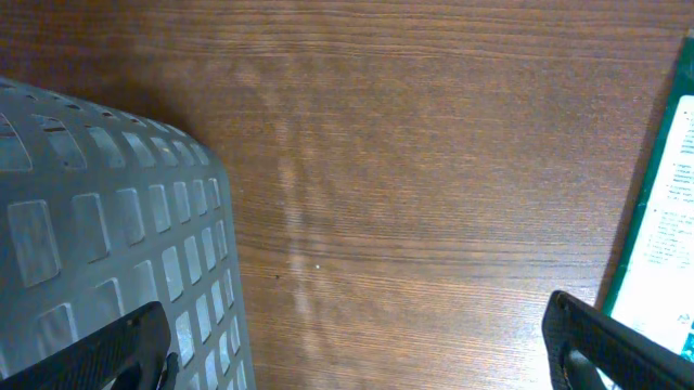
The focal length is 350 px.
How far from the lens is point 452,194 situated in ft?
0.914

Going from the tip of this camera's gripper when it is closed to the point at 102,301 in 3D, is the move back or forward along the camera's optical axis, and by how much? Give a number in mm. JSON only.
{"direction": "forward", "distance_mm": 42}

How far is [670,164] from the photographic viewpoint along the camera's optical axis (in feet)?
0.835

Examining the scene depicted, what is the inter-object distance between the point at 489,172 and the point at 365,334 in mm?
170

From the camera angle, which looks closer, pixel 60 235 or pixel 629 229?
pixel 60 235

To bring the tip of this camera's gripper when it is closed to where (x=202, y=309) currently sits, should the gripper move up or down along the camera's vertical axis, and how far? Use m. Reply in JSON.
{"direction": "down", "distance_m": 0.037}

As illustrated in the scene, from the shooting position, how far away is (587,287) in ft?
0.899

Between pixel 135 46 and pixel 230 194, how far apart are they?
150mm

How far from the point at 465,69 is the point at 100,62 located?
0.308 m

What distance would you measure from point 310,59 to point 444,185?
5.75 inches

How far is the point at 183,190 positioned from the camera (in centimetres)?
21.8

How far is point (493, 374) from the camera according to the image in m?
0.293

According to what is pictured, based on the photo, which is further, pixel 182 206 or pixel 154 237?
pixel 182 206

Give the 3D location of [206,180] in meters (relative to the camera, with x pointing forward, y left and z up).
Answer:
(0.254, 0.102, 0.011)

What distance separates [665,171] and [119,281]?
351 millimetres

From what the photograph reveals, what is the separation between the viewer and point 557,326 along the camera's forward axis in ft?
0.277

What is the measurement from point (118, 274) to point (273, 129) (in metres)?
0.172

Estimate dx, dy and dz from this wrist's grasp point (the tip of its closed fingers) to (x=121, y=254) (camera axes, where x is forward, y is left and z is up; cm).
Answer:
(5.7, 9.7, 0.8)

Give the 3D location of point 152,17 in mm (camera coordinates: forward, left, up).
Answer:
(292, 163, 149)

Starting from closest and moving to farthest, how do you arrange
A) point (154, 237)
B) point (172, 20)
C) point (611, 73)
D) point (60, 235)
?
point (60, 235) → point (154, 237) → point (611, 73) → point (172, 20)

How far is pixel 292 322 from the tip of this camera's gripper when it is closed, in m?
0.235

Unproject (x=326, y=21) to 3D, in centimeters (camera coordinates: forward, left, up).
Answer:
(27.4, 1.6, 13.7)

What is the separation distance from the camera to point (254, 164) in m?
0.297

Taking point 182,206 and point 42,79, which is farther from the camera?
point 42,79

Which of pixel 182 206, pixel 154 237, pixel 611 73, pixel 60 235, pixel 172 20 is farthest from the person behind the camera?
pixel 172 20

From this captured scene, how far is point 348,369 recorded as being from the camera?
311 mm

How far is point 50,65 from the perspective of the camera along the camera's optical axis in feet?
1.018
